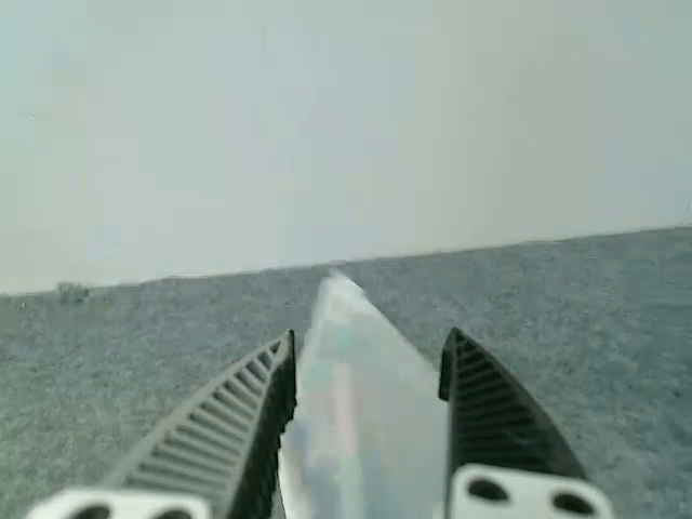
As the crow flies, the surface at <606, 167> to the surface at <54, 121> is 53.5 cm.
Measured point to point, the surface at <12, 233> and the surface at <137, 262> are 11.5 cm apart.
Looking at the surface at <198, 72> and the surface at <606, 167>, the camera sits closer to the surface at <198, 72>.
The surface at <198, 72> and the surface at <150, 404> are 27.3 cm apart.
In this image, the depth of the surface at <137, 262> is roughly 49.4 cm.
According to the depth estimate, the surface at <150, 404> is 34.8 cm from the camera.
